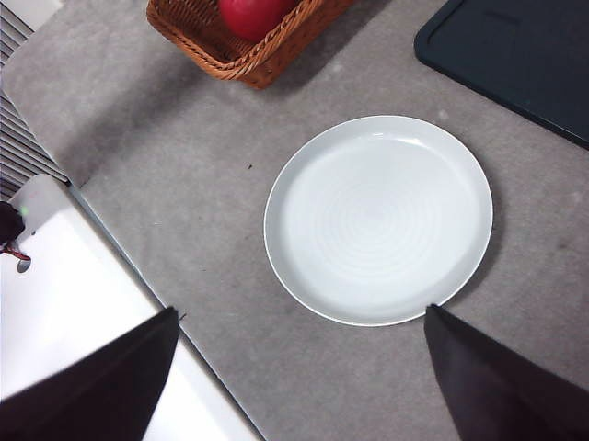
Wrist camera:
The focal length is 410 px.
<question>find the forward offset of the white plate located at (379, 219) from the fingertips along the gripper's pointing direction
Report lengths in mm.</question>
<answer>222 millimetres</answer>
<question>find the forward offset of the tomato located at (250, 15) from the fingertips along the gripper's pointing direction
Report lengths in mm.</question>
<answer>360 millimetres</answer>
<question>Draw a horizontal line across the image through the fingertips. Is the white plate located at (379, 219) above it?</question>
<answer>yes</answer>
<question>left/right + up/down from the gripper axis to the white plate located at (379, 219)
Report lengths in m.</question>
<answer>right: 0.065 metres; down: 0.054 metres</answer>
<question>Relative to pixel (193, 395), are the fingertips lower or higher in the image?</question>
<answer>higher</answer>
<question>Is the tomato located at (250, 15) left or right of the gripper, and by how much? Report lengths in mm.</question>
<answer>left: 51 millimetres</answer>
